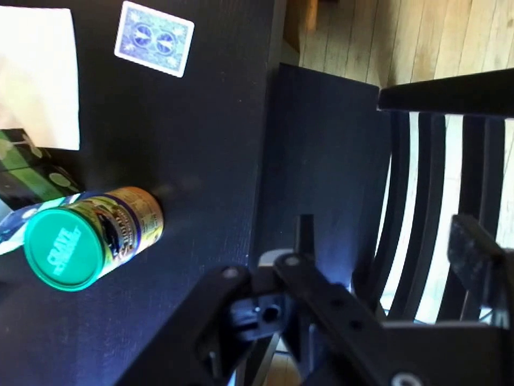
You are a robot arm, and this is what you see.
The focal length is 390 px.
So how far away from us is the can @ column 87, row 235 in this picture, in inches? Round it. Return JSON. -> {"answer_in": 16}
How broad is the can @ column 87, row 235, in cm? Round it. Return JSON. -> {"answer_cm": 8}
